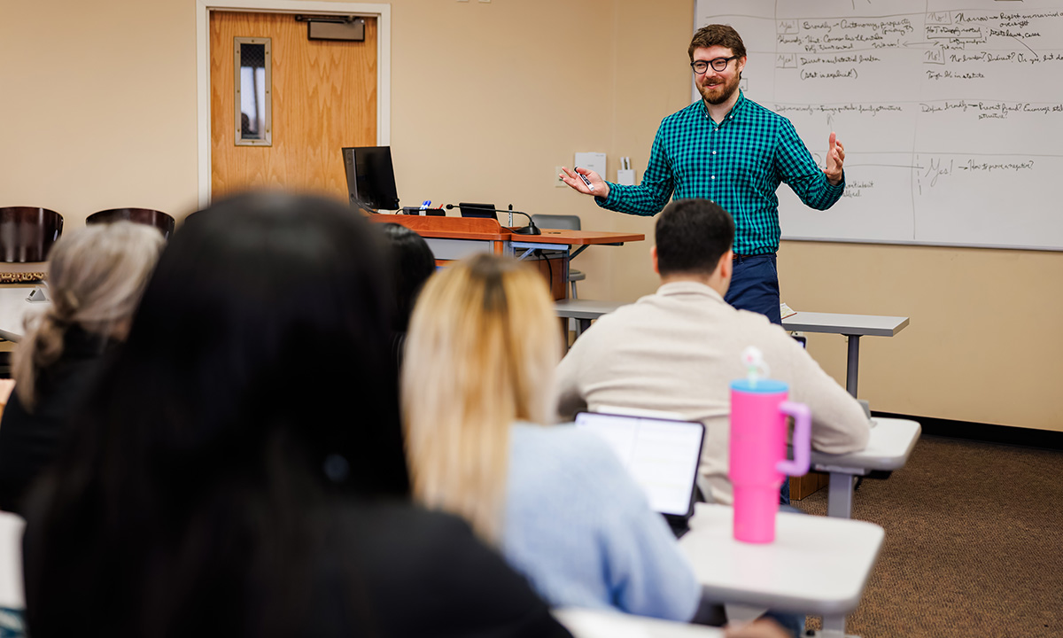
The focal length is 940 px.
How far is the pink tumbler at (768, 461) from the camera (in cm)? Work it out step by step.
Edges: (771, 380), (768, 543)
True span ~ 24.6 cm
Span in the image = sqrt((771 - 768)**2 + (543 - 380)**2) = 163 px
Distance from the camera = focal length * true span / span in the image = 940 * 24.6 / 163 = 141.9 cm
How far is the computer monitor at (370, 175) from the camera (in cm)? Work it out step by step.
Edges: (370, 147), (370, 211)
True span ~ 32.3 cm
Span in the image = 211 - 147 = 64 px
Distance from the camera = focal length * true span / span in the image = 940 * 32.3 / 64 = 474.4 cm
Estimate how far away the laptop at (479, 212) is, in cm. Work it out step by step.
Edges: (459, 209), (496, 212)
True span ~ 17.3 cm
Span in the image = sqrt((496 - 459)**2 + (212 - 209)**2) = 37 px
Distance from the camera = focal length * true span / span in the image = 940 * 17.3 / 37 = 439.5 cm
